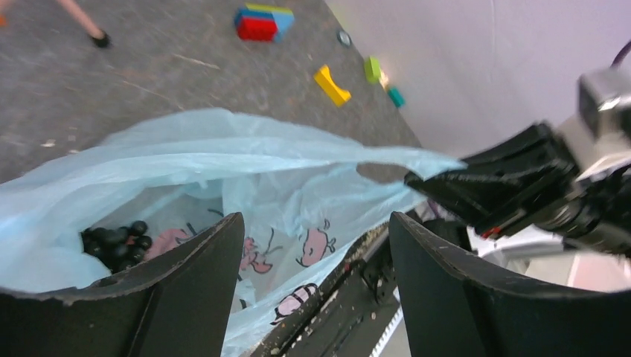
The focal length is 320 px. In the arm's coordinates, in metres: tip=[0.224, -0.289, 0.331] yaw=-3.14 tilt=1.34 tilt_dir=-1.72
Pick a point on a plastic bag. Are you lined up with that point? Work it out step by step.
Plastic bag: at (314, 213)
Going straight down, the gripper lands at: (183, 283)
Offset right in the image ≈ 0.091 m
Offset up in the image ≈ 0.062 m
Image right, in the arm's axes = (cos(yaw), sin(yaw)) = (cos(-3.14), sin(-3.14)) = (-1.000, -0.002)
Image up, in the arm's axes = (-sin(yaw), cos(yaw)) = (0.002, -1.000)
Move = offset right × image right + offset up × image up = 0.091 × (-1.000, -0.002) + 0.062 × (0.002, -1.000) = (-0.091, -0.062) m
New position = tip + move = (0.224, -0.289) + (-0.091, -0.062) = (0.133, -0.351) m
Length of the move = √((-0.091)² + (-0.062)²) = 0.110 m
Lined up (within 0.02 m)? 0.110 ≥ 0.02, so no
